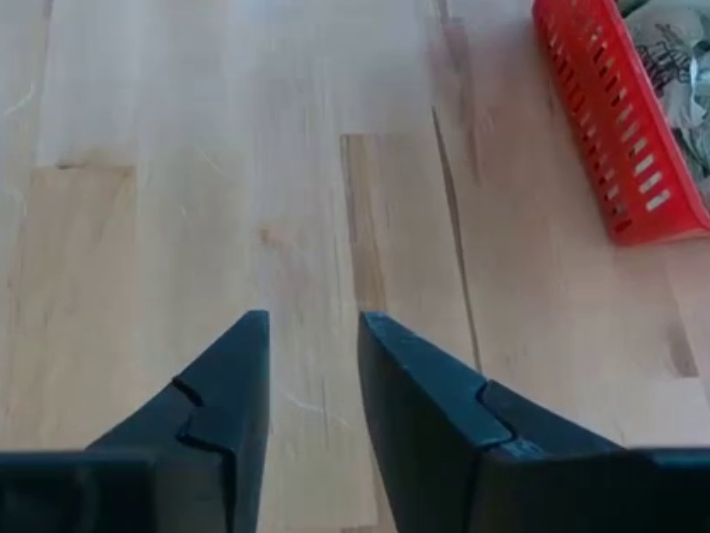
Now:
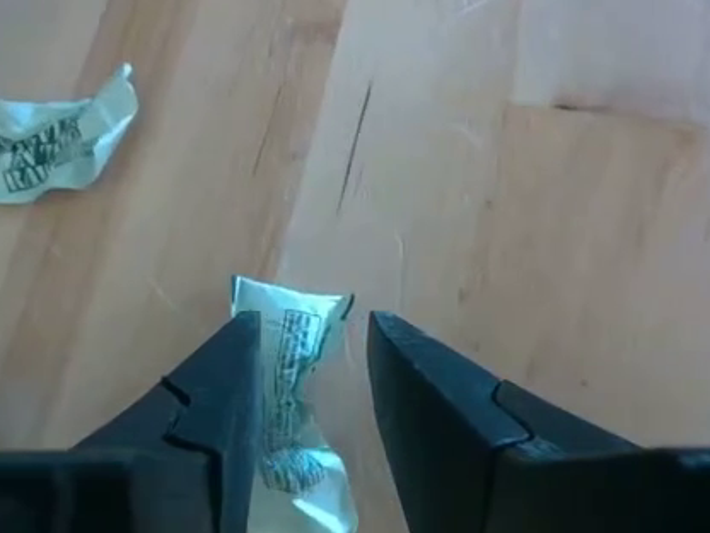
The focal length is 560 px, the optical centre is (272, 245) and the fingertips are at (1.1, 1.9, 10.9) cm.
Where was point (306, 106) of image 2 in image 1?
out of view
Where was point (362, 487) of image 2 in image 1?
out of view
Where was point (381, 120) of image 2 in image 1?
out of view
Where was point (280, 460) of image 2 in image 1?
out of view
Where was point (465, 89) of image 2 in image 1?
[8, 163]
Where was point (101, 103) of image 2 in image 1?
out of view
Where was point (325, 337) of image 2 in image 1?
out of view
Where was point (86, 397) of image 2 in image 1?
out of view
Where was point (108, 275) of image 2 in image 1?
out of view
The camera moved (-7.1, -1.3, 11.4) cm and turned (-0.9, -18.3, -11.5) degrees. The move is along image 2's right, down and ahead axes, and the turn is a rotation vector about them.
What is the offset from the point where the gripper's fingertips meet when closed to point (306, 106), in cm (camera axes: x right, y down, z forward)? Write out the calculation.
Same point in image 1: out of view, so can't triangulate
Depth by eye ≈ 14.5 cm
Right of the camera = (x - centre x) · depth / focal length = (306 - 272) · 14.5 / 560 = 0.9 cm
Down from the camera = (y - centre y) · depth / focal length = (106 - 245) · 14.5 / 560 = -3.6 cm
Offset = (right, down, depth) - fingertips = (0.9, -3.6, 14.5) - (1.1, 1.9, 10.9) = (-0.2, -5.5, 3.6) cm
Between the fingers? no
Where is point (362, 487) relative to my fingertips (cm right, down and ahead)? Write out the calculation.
Same point in image 1: out of view, so can't triangulate
Depth by eye ≈ 11.1 cm
Right of the camera = (x - centre x) · depth / focal length = (362 - 272) · 11.1 / 560 = 1.8 cm
Down from the camera = (y - centre y) · depth / focal length = (487 - 245) · 11.1 / 560 = 4.8 cm
Offset = (right, down, depth) - fingertips = (1.8, 4.8, 11.1) - (1.1, 1.9, 10.9) = (0.7, 2.9, 0.2) cm
Between the fingers? no
